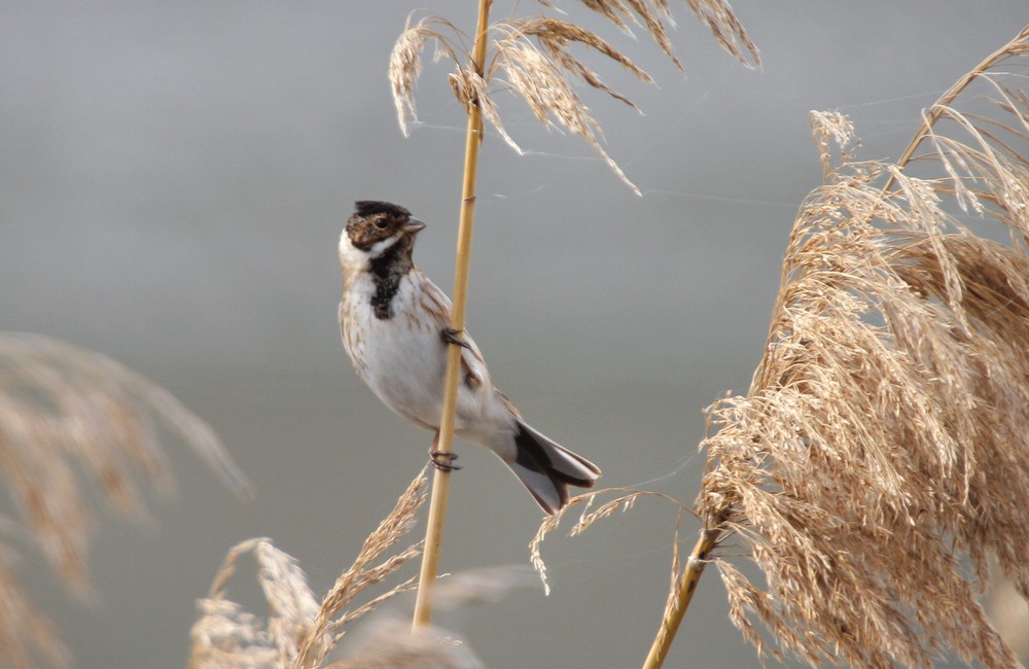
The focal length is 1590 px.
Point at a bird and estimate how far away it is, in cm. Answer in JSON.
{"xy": [417, 354], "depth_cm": 60.5}
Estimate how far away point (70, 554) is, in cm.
35.3
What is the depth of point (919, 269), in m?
0.49
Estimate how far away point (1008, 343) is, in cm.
47.8
